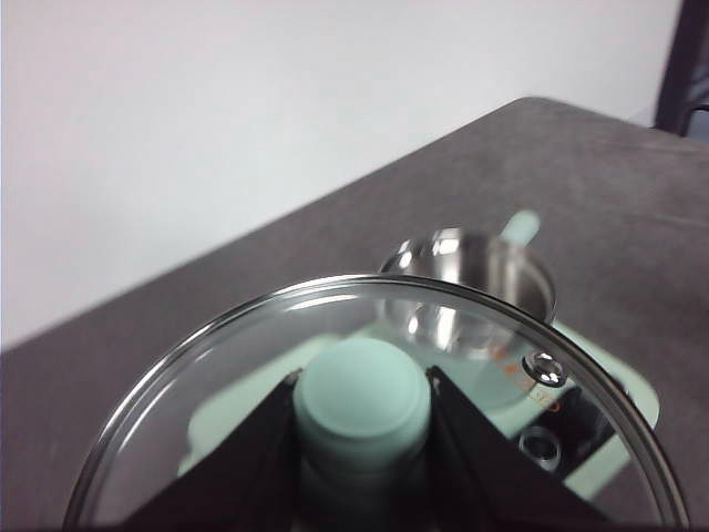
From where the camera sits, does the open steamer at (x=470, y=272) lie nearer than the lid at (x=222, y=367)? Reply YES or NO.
NO

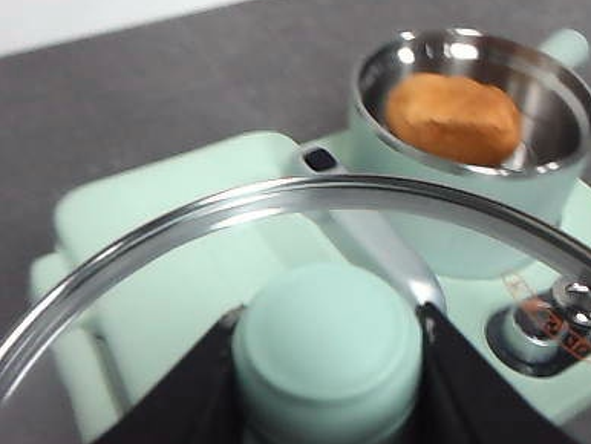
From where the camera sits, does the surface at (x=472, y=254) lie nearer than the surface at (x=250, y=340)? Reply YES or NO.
NO

